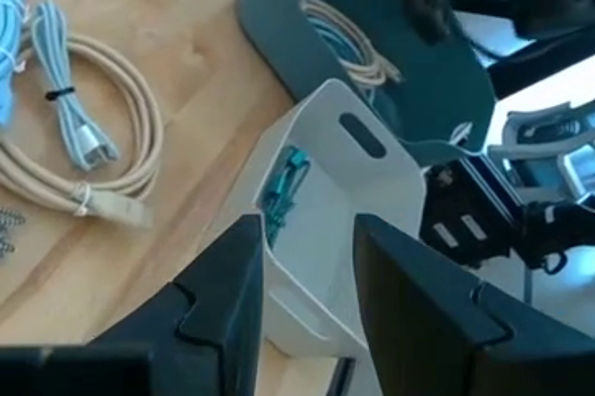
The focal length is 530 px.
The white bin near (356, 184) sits 51.2cm from the camera.
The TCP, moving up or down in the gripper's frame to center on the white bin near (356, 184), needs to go 16.0cm down.
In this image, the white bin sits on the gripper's right.
